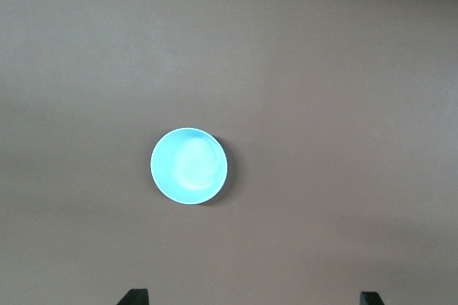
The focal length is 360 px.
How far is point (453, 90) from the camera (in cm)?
57.4
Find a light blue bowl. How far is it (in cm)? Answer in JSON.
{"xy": [189, 160], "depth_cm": 59.5}
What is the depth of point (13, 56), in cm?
58.1
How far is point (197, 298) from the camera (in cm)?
62.6
